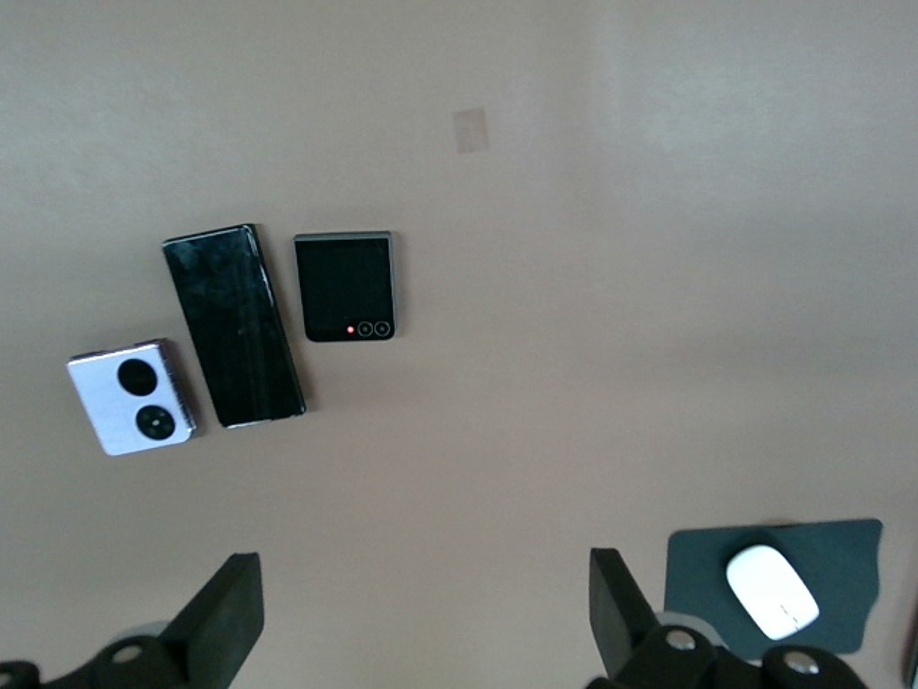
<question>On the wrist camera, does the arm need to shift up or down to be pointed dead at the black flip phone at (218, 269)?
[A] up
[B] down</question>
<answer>A</answer>
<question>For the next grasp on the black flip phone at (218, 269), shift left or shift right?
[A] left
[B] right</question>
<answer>A</answer>
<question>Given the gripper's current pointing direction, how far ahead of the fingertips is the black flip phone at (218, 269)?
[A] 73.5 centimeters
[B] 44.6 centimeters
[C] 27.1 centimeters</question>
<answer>C</answer>
